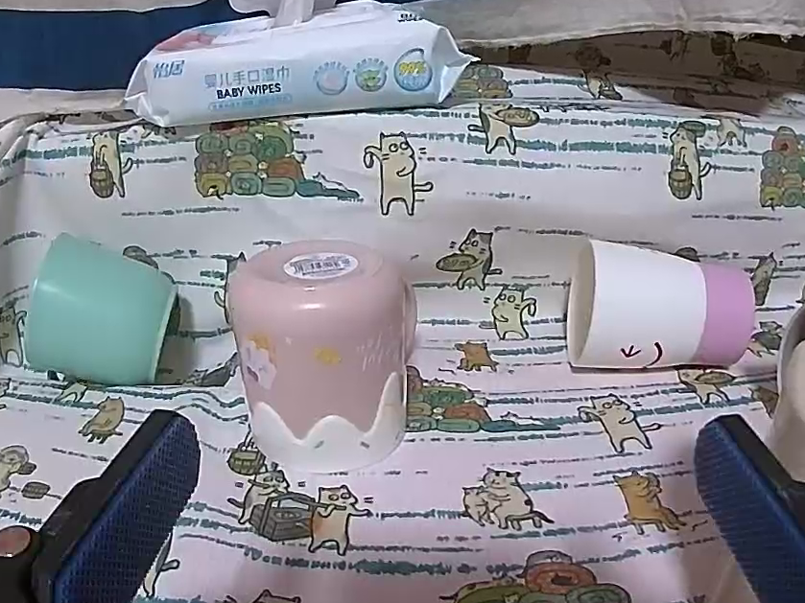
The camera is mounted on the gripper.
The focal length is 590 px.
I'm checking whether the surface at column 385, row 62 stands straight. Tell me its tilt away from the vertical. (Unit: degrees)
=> 2
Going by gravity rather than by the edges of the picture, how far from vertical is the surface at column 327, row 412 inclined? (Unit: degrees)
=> 0
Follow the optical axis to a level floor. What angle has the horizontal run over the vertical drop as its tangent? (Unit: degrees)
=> 67
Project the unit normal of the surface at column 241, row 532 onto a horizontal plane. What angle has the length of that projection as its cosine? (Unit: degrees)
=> 90
